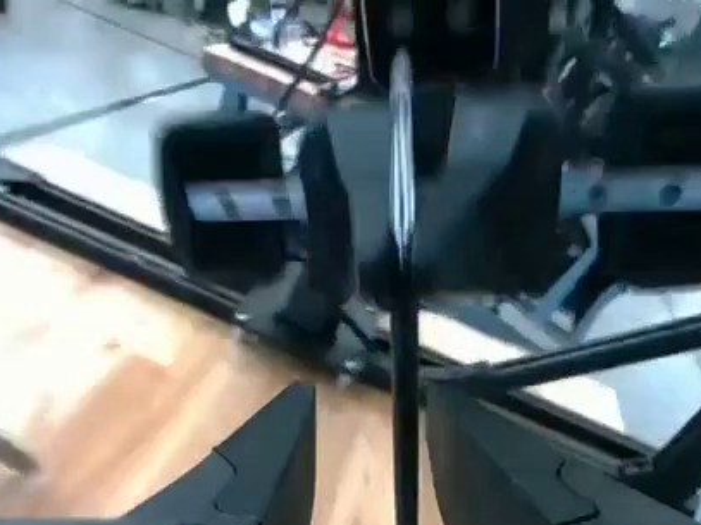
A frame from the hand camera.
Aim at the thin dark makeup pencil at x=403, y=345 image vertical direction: up
